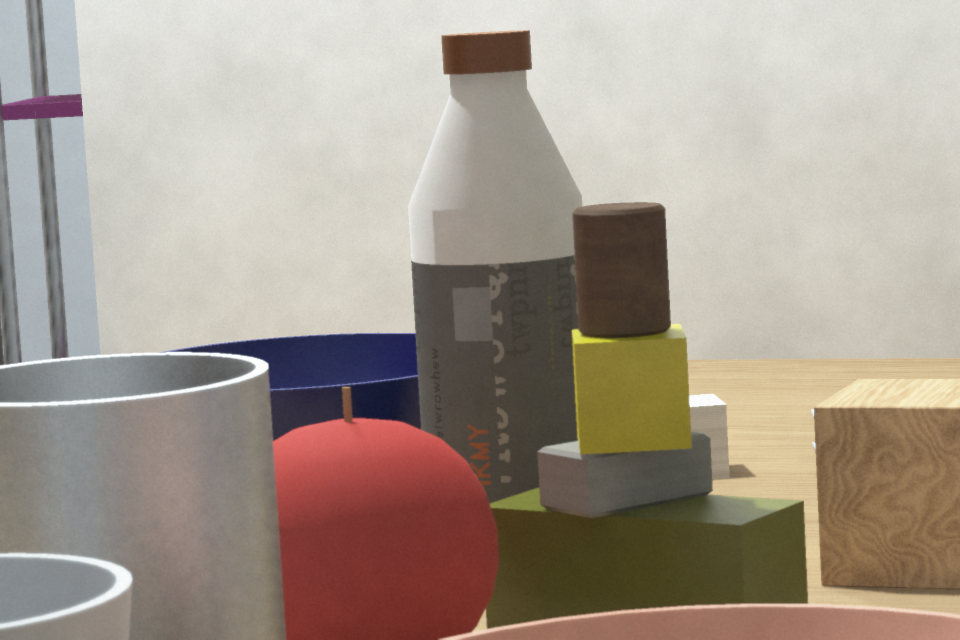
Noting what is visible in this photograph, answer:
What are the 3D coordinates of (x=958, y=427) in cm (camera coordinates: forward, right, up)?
(92.2, 15.4, -3.5)

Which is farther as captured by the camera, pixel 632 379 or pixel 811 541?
pixel 811 541

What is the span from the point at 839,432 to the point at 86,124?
75.9cm

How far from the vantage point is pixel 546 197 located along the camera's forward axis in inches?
37.39

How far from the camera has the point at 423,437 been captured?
0.842 metres

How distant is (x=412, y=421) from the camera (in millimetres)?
1031

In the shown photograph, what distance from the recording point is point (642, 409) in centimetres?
87.1

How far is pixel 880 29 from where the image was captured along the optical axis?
1.442 meters

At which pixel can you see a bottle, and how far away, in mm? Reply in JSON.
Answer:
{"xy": [494, 269], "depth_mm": 946}

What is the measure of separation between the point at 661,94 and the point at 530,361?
55.5cm

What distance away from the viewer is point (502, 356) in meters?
0.950

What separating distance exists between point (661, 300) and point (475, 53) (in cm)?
12.5

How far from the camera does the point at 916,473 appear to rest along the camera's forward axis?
92.9cm

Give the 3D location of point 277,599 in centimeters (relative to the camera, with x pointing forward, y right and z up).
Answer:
(72.7, -5.1, -7.1)

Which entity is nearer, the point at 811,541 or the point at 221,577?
the point at 221,577

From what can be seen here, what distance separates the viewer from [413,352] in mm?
1150

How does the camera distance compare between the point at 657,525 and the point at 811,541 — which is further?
the point at 811,541

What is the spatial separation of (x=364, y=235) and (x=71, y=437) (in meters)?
0.870
